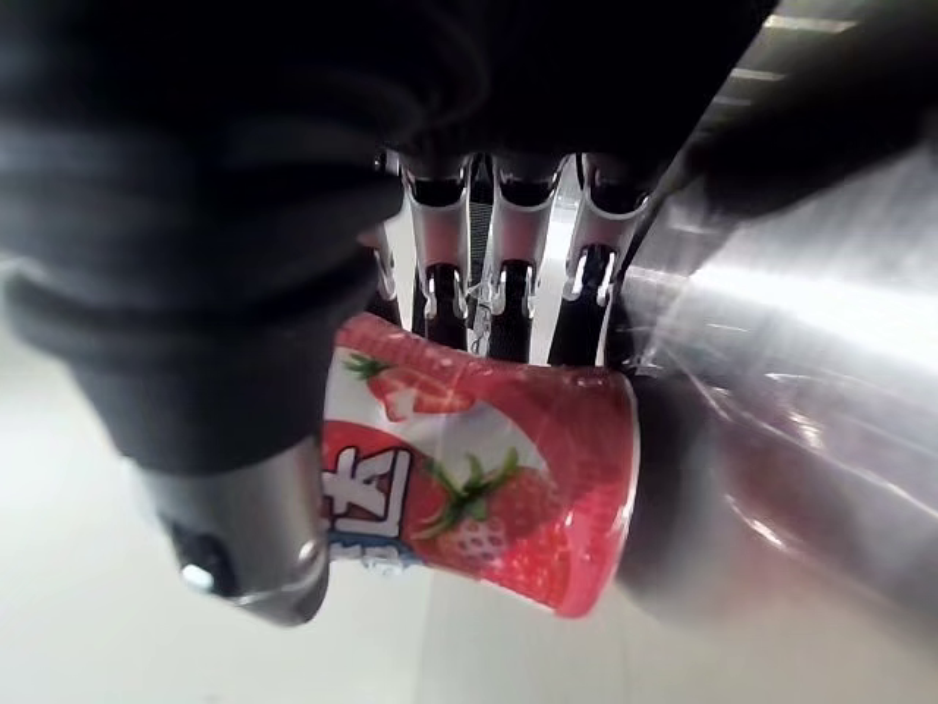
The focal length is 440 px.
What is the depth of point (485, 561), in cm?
8.8
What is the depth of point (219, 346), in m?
0.052
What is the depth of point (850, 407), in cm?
9.2
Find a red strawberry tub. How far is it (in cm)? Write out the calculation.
Location: (487, 470)
Opposite edges: (450, 570), (498, 363)
Span in pixels = sqrt((498 - 450)^2 + (570 - 363)^2) = 212 px
True span ≈ 4.5 cm
Depth = focal length * true span / span in pixels = 440 * 4.5 / 212 = 9.3 cm
